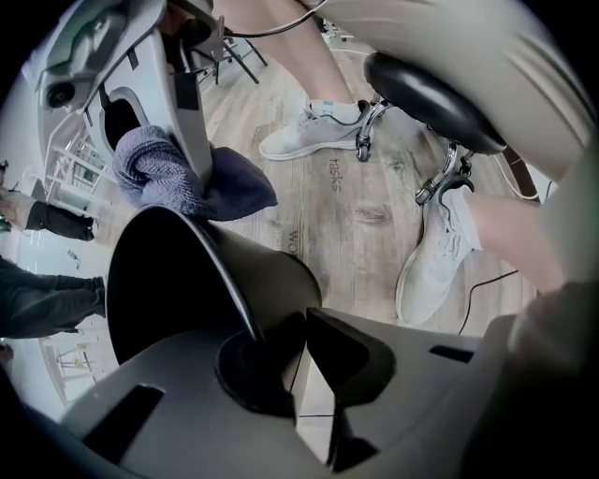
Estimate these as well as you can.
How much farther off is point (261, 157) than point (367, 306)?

About 130 mm further away.

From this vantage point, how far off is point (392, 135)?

332 mm or so.

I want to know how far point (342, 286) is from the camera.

Roughly 275 mm from the viewpoint.

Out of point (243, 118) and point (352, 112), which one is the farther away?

That's point (243, 118).

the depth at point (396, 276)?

259 mm or so.

